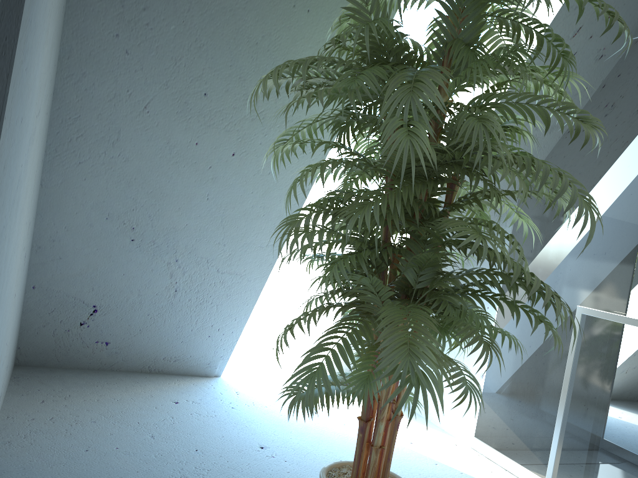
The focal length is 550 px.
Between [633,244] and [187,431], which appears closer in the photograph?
[633,244]

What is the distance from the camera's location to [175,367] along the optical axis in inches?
127

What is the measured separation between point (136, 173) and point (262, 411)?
4.56 feet

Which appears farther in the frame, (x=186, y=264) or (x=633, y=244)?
(x=186, y=264)

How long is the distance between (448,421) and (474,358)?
402 mm

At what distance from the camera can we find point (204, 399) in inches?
115

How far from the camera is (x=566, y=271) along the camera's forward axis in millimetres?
2553

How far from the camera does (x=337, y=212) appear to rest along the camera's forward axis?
1.50 metres

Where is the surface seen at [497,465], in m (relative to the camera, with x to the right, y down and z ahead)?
(0.88, 1.12, 2.72)

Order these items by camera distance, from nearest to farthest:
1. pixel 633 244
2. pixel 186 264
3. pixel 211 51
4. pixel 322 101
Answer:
pixel 322 101 < pixel 211 51 < pixel 633 244 < pixel 186 264

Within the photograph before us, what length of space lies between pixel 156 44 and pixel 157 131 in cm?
36

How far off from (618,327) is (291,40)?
1.75m

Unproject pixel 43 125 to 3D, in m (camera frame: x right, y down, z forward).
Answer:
(-0.90, -0.37, 1.80)

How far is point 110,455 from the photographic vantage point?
208 cm

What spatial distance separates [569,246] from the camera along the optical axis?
8.39 ft

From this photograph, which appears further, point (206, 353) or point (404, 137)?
point (206, 353)

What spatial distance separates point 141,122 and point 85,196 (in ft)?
1.43

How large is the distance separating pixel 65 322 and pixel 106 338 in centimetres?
23

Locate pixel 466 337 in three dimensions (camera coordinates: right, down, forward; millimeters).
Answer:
(352, 233, 1313)

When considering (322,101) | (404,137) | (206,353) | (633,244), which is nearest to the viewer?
(404,137)

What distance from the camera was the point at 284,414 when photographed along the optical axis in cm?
290

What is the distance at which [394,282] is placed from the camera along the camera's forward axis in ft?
5.10

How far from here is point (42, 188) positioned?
89.1 inches
